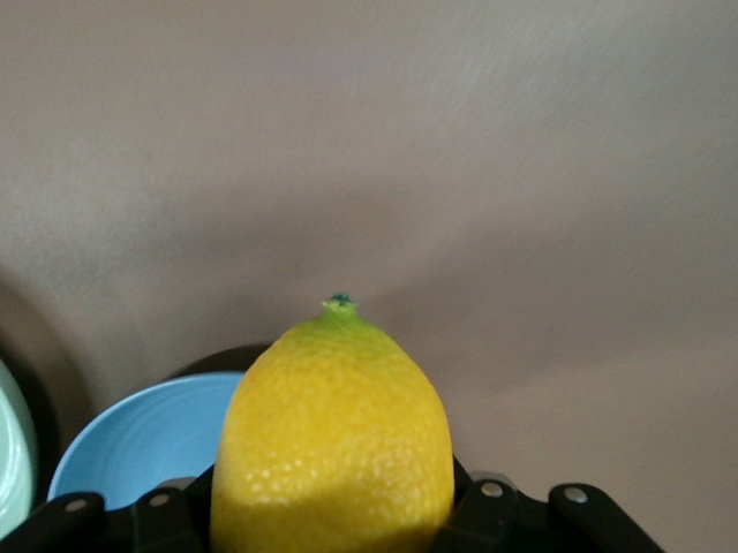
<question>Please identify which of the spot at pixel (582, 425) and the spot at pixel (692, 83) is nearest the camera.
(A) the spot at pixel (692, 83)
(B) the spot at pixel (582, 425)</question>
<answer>A</answer>
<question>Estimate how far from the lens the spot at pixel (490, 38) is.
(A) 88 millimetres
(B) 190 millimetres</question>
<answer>B</answer>
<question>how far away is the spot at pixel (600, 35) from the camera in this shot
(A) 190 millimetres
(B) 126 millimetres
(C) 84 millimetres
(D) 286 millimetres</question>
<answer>A</answer>
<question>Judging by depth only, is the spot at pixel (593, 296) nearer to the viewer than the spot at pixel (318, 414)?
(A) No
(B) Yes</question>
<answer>A</answer>
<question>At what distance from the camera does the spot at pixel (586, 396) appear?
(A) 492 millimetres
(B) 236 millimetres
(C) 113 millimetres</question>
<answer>B</answer>
